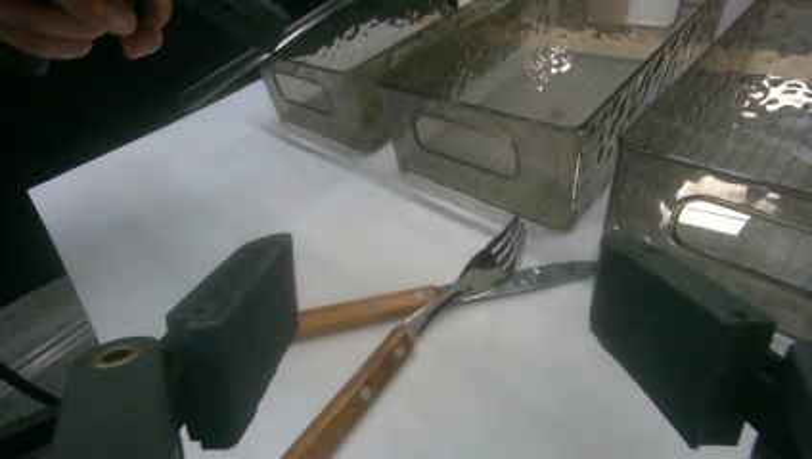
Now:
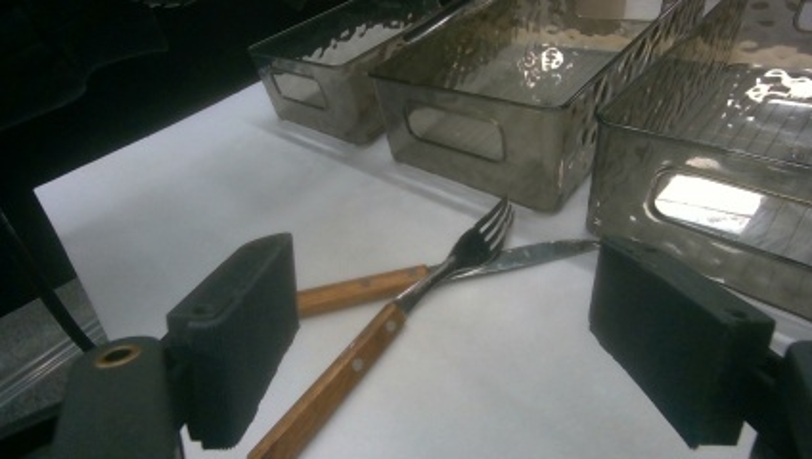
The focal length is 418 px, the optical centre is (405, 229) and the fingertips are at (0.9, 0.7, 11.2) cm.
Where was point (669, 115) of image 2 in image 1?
[685, 130]
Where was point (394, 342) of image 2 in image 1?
[402, 368]
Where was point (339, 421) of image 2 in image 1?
[347, 453]
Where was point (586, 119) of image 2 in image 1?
[604, 136]
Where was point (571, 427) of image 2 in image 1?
out of view
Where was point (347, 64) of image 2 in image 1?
[353, 69]
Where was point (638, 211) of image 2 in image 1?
[654, 232]
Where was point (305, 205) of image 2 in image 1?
[307, 215]
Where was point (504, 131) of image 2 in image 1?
[518, 147]
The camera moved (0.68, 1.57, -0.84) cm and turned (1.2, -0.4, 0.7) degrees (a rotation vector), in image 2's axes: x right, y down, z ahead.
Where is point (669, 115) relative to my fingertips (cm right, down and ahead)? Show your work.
Match in image 1: (685, 130)
Lens distortion: small
With the camera's turn undone = (685, 130) rotated by (-1.2, 0.4, -0.7) degrees = (687, 135)
Disparity in y = 135 - 115 = 20 px
Pixels from centre = 135 - 229 = -94 px
Depth = (focal length · move down - pixels from centre · move ahead) / disparity = (418 · 1.57 - (-94) · (-0.84)) / 20 = (656.26 - 78.96) / 20 = 577.3 / 20 = 28.9 cm
Right of the camera ≈ 18.4 cm
Down from the camera ≈ -8.0 cm
From the fingertips = (right, down, depth) - fingertips = (18.4, -8.0, 28.9) - (0.9, 0.7, 11.2) = (17.5, -8.7, 17.7) cm
Would the fingertips close on that exact spot? no
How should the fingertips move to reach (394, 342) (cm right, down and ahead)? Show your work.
Match in image 1: (402, 368)
Lens distortion: small
With the camera's turn undone = (402, 368) rotated by (-1.2, 0.4, -0.7) degrees = (407, 378)
Disparity in y = 378 - 342 = 36 px
Pixels from centre = 378 - 229 = 149 px
Depth = (focal length · move down - pixels from centre · move ahead) / disparity = (418 · 1.57 - 149 · (-0.84)) / 36 = (656.26 - (-125.16)) / 36 = 781.42 / 36 = 21.7 cm
Right of the camera = (x - centre x) · depth / focal length = (394 - 405) · 21.7 / 418 = -0.6 cm
Down from the camera = (y - centre y) · depth / focal length = (342 - 229) · 21.7 / 418 = 5.9 cm
From the fingertips = (right, down, depth) - fingertips = (-0.6, 5.9, 21.7) - (0.9, 0.7, 11.2) = (-1.5, 5.2, 10.5) cm
Would the fingertips close on that exact spot? no
